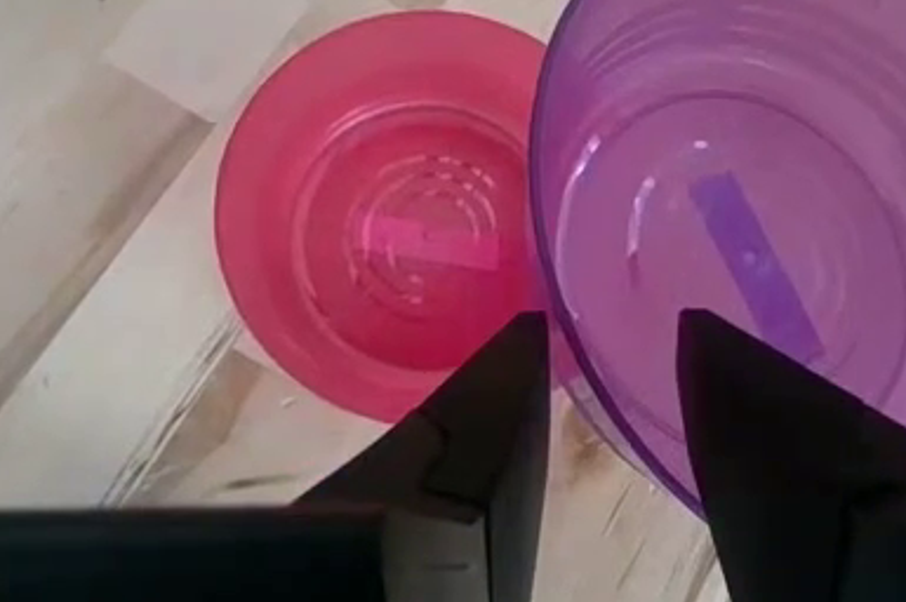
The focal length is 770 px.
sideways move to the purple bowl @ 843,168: 5 centimetres to the right
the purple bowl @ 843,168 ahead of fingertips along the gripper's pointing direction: 6 centimetres
